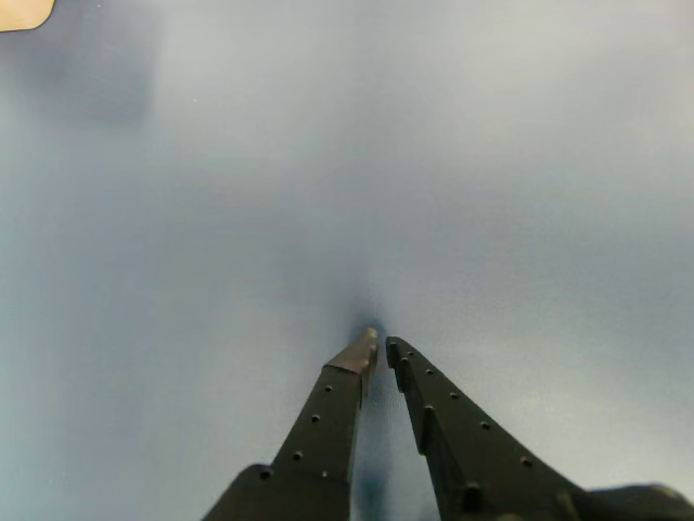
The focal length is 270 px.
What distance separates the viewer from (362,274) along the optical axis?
145mm

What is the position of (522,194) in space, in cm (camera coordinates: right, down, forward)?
(9.8, -3.5, 14.3)

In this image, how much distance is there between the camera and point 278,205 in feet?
0.50

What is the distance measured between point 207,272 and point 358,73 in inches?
5.75

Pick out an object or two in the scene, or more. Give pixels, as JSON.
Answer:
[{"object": "box", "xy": [23, 12]}]

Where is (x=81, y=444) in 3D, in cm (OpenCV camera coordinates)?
(-14.5, 10.4, 14.8)

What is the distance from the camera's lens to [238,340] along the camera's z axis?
0.15m

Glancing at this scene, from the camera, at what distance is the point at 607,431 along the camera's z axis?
12.7cm

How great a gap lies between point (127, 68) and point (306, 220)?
0.16 m

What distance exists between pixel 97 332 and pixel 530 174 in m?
0.26

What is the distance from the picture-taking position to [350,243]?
0.482 feet

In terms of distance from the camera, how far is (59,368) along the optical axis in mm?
153

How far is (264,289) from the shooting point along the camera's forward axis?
0.15 meters

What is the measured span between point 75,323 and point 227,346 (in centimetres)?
9.4

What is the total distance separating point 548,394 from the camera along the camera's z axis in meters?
0.13
